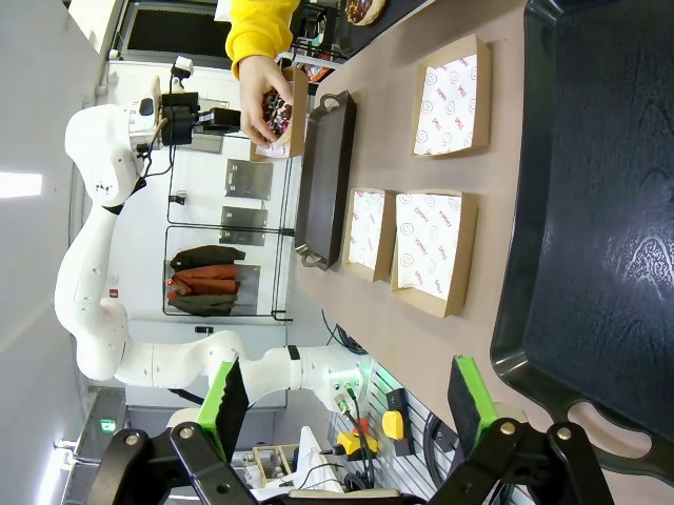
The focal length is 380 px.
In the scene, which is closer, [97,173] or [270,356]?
[97,173]

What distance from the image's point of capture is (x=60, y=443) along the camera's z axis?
8.987 feet

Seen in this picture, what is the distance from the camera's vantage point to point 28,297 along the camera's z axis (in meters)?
2.34

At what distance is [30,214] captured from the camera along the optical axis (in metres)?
2.27

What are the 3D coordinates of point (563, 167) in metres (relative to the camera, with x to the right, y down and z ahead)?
(0.204, -0.084, 0.296)

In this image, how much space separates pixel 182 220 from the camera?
3.89m

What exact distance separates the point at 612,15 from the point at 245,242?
4.15m

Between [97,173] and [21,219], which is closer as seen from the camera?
[97,173]

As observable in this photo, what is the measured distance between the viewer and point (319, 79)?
319.1 centimetres

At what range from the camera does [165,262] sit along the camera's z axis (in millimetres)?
3878

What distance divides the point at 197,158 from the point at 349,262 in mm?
3675

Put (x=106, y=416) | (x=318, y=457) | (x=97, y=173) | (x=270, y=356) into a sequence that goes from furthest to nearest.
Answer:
(x=106, y=416) > (x=318, y=457) > (x=270, y=356) > (x=97, y=173)

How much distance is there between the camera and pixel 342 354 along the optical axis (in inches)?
38.87

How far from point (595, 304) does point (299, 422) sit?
3.84 metres

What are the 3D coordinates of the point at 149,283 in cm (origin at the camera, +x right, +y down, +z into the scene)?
(-206.3, 24.1, 383.8)

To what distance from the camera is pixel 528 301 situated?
0.33 metres

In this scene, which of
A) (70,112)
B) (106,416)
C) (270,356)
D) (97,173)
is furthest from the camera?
(106,416)

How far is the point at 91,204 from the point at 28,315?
1540mm

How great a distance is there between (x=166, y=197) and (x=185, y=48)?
1720 mm

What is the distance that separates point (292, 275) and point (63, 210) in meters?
2.60

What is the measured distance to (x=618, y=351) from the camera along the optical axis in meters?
0.24

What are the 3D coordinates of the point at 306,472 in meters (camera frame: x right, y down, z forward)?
(-0.097, 0.670, 1.083)

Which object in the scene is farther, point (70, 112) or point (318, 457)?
point (70, 112)
